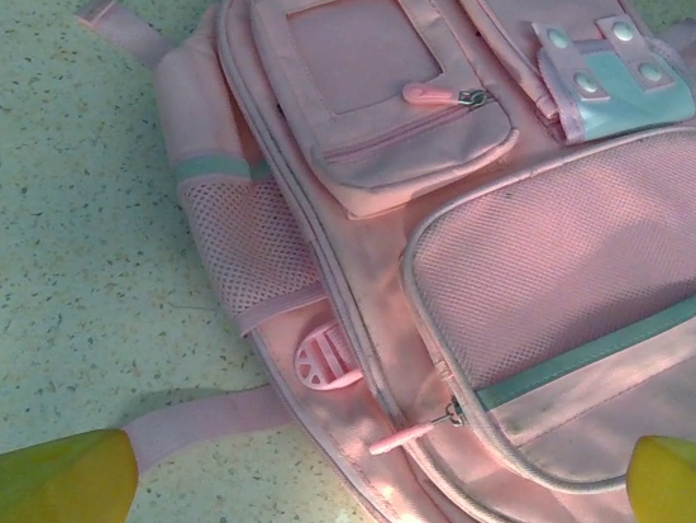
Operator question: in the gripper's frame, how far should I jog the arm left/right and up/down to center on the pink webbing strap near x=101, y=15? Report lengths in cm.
Left 18.9cm, up 8.2cm
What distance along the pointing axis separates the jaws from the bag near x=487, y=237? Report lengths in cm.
15.2cm
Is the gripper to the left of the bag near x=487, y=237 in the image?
Yep
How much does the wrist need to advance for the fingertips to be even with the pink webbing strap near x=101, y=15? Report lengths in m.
0.300m
